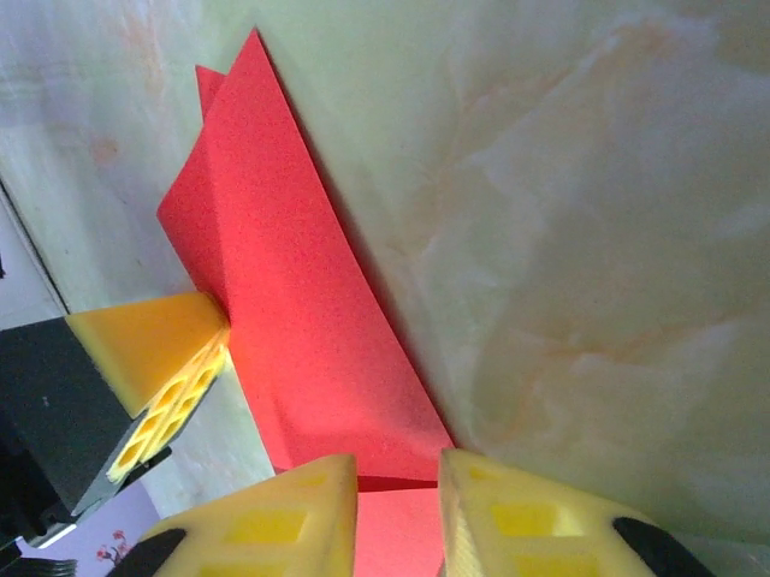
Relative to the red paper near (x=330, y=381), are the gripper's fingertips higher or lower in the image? Lower.
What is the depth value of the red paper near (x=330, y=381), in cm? ~11.9 cm.
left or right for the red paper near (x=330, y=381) Left.
